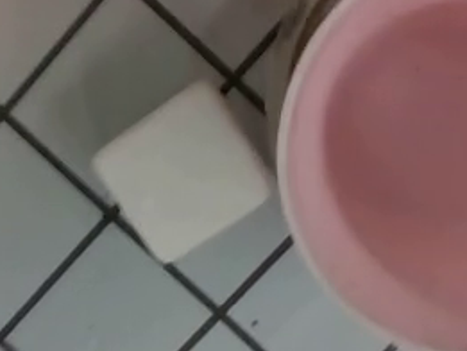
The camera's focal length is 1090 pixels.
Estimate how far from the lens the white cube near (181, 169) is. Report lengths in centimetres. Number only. 26.3
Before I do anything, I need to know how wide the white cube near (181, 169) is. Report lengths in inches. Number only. 1.4
